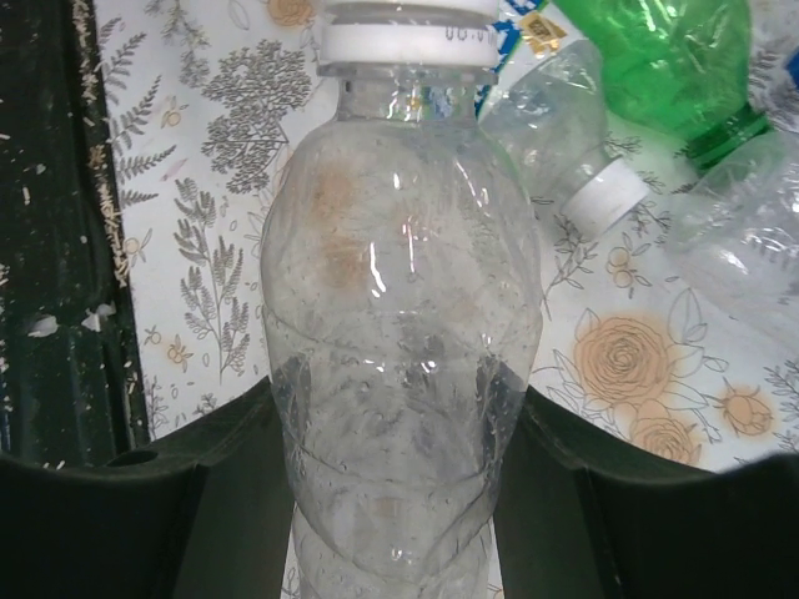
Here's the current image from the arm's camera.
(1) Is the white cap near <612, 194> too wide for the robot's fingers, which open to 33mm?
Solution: No
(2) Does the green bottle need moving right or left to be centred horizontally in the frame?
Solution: Left
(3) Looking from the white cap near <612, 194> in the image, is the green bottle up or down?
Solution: Up
